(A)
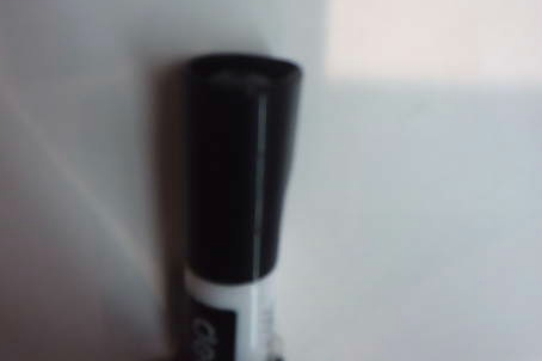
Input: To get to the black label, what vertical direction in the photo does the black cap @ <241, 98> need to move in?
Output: down
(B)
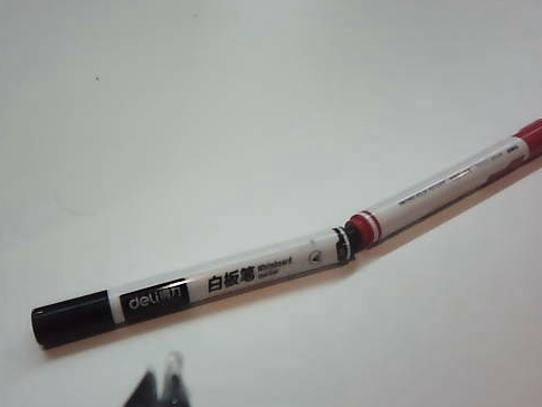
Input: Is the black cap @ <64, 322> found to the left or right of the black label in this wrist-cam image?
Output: left
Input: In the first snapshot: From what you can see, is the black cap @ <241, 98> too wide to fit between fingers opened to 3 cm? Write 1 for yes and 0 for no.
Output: 0
